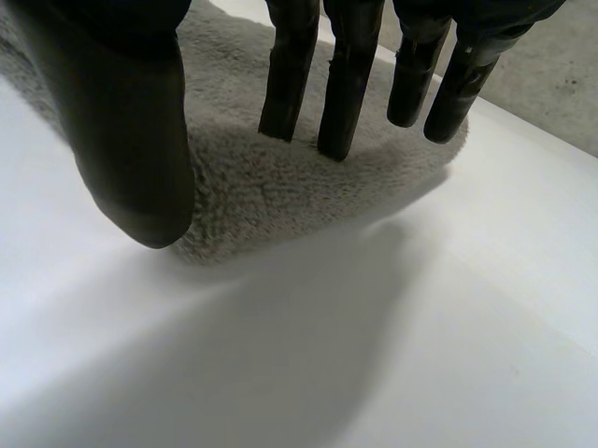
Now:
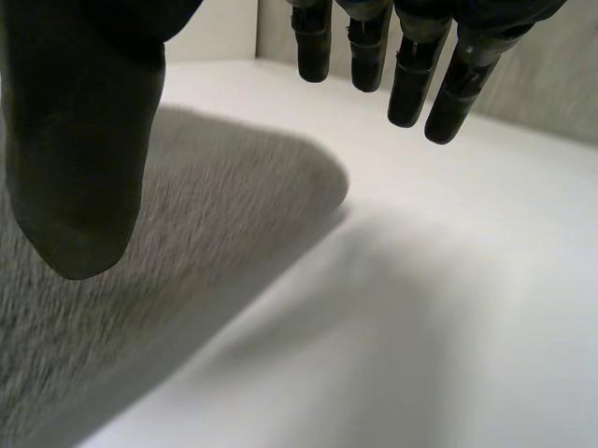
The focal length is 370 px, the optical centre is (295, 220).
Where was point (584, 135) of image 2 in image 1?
[506, 102]
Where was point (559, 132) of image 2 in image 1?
[487, 95]
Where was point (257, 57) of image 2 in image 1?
out of view
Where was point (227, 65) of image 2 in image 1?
out of view
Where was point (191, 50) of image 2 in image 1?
out of view
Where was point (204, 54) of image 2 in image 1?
out of view
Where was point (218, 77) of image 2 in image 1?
out of view
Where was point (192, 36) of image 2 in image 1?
out of view
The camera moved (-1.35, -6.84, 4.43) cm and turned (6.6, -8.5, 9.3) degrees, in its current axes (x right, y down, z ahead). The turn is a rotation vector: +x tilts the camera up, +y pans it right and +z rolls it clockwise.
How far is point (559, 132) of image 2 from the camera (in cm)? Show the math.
Match in image 1: (487, 95)
Lens distortion: small
Without the rotation = (487, 95) rotated by (-6.6, 8.5, -9.3) degrees = (532, 97)
Parallax in y = 97 - 132 = -35 px
Pixels from centre = 97 - 220 = -123 px
Depth = (focal length × move down - pixels from centre × move ahead) / parallax = (370 × (-6.84) - (-123) × 4.43) / (-35) = (-2530.8 - (-544.89)) / (-35) = -1985.91 / (-35) = 56.7 cm
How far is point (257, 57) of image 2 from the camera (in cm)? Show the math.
Match in image 1: out of view, so can't triangulate
Depth by eye ≈ 92.0 cm
